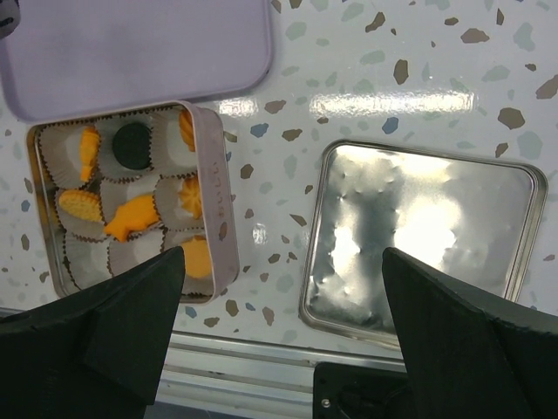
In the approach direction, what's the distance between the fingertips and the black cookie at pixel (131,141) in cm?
Approx. 19.2 centimeters.
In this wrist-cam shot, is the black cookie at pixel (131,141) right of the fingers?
No.
